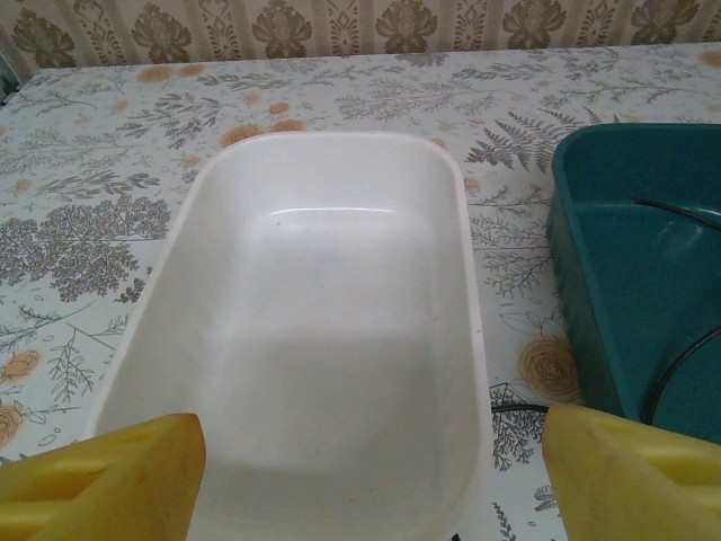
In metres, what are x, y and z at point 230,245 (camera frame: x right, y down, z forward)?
(-0.089, -0.017, 0.292)

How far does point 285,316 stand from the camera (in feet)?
0.91

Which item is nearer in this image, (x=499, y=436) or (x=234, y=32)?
(x=499, y=436)

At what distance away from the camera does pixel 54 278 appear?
310mm

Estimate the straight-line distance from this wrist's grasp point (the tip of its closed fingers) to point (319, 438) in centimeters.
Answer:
14.9

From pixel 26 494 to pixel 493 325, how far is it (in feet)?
0.80

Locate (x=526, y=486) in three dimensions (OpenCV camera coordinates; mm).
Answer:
(79, 105, 213)

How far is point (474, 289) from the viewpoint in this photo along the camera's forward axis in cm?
20.7

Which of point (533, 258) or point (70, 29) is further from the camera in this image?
point (70, 29)

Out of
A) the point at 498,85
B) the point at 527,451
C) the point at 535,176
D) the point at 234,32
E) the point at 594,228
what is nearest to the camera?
the point at 527,451

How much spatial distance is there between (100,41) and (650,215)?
597mm

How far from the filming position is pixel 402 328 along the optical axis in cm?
26.8

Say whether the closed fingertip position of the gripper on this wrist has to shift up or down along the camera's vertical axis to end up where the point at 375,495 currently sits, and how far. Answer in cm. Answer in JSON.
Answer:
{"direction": "down", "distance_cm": 7.4}

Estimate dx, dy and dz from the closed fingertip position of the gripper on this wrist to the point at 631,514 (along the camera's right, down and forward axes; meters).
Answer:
(0.037, 0.001, -0.030)

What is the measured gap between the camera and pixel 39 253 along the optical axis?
327 mm

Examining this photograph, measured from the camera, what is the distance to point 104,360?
0.27 m

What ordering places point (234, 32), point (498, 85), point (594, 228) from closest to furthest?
point (594, 228), point (498, 85), point (234, 32)

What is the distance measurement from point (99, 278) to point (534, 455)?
30.0 cm

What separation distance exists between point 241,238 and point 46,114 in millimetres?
317

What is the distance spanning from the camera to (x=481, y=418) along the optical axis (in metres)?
0.17

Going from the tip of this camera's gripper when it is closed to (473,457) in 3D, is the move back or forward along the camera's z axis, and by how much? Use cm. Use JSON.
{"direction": "forward", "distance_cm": 7.4}

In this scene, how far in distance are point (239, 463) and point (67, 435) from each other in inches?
3.95

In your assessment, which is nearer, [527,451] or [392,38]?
[527,451]

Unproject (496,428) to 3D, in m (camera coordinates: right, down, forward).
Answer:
(0.070, 0.083, 0.231)

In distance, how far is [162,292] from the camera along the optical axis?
8.77 inches

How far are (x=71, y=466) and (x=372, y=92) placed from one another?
433 mm

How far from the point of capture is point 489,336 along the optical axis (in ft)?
0.87
